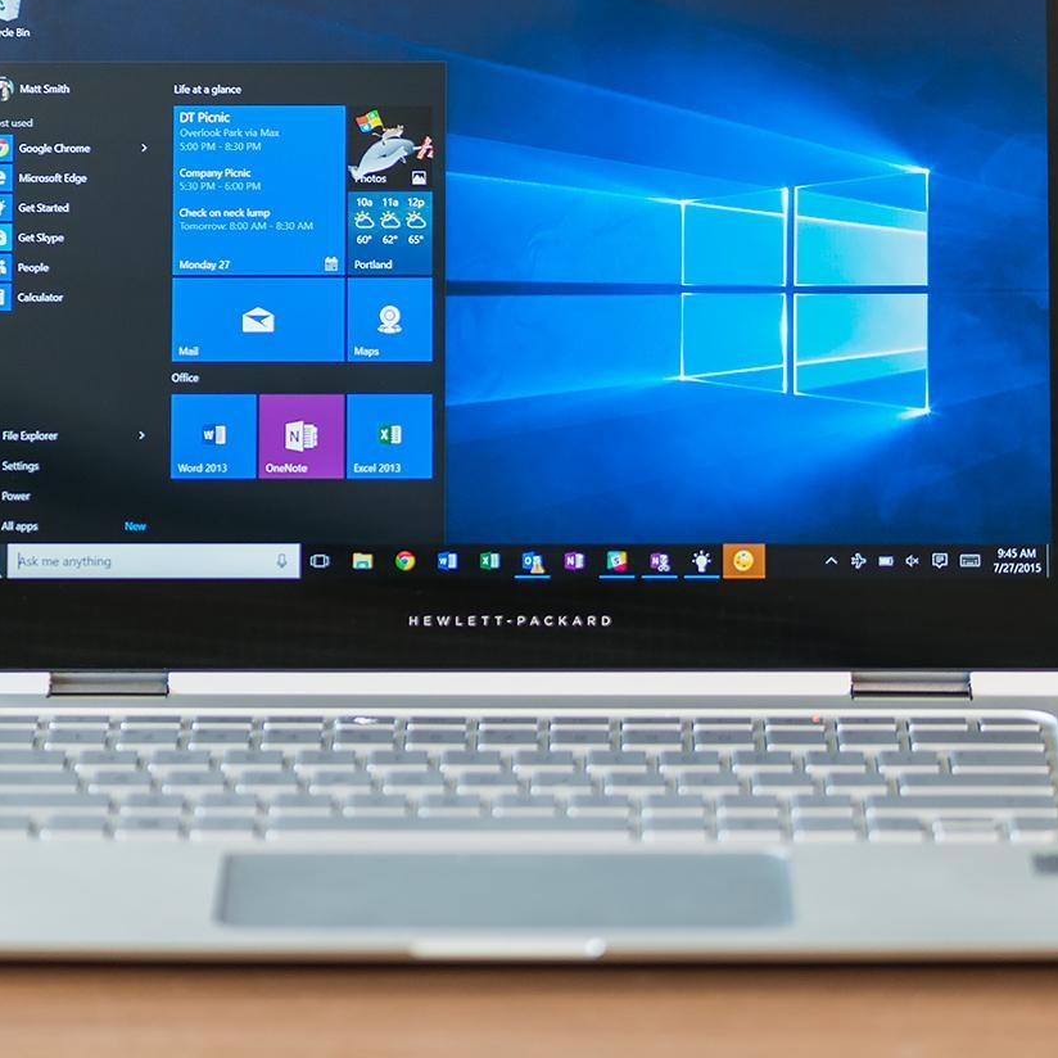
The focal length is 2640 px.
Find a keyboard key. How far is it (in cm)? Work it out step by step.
Pixel: (452, 827)
Edge pixels: (267, 827), (625, 823)
Size in the image = sqrt((625 - 267)^2 + (827 - 823)^2) = 358 px
Real size ≈ 8.9 cm
Depth = focal length * real size / size in the image = 2640 * 8.9 / 358 = 65.6 cm
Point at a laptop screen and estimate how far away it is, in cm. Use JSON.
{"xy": [511, 285], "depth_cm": 73.2}
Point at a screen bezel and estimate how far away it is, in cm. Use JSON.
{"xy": [383, 606], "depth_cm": 72.4}
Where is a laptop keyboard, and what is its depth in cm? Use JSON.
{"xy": [507, 773], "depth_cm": 67.6}
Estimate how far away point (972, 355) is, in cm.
72.6
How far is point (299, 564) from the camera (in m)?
0.725
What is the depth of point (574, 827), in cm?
65.5
